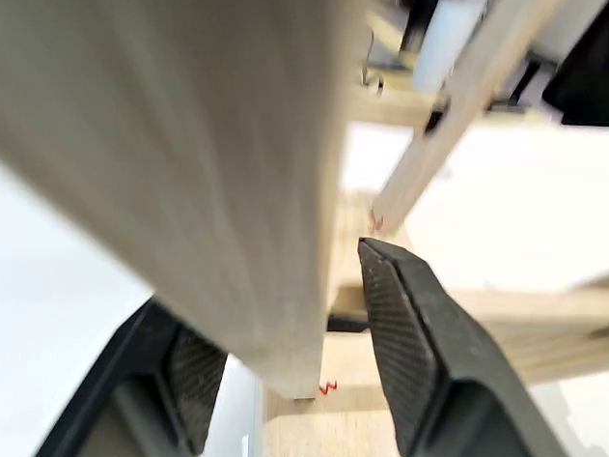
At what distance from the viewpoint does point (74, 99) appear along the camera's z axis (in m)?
0.03

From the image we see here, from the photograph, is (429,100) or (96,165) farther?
(429,100)

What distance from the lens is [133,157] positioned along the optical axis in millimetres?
38

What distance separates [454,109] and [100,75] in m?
0.23

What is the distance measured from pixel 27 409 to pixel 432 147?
1.034ft

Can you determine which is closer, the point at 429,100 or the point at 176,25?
the point at 176,25

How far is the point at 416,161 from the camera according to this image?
24.1cm

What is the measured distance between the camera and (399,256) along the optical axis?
0.08m

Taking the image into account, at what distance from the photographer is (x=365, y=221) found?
0.941 feet

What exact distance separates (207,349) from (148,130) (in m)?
0.05

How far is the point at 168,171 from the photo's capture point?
40 mm

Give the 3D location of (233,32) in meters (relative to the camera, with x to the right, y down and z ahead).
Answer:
(-0.008, -0.021, 0.032)

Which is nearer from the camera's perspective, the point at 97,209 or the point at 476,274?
the point at 97,209

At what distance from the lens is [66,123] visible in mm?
35

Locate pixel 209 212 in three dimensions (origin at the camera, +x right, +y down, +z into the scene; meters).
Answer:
(-0.015, -0.003, 0.045)

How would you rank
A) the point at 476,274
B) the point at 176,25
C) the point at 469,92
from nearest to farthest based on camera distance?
the point at 176,25 → the point at 469,92 → the point at 476,274

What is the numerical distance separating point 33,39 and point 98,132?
0.01 metres

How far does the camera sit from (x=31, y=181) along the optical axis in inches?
1.50

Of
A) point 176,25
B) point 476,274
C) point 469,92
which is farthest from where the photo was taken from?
point 476,274

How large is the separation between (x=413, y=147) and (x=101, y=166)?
24.3 cm

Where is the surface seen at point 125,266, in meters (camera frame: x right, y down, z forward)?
(-0.031, 0.007, 0.050)

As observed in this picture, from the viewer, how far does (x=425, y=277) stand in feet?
0.22
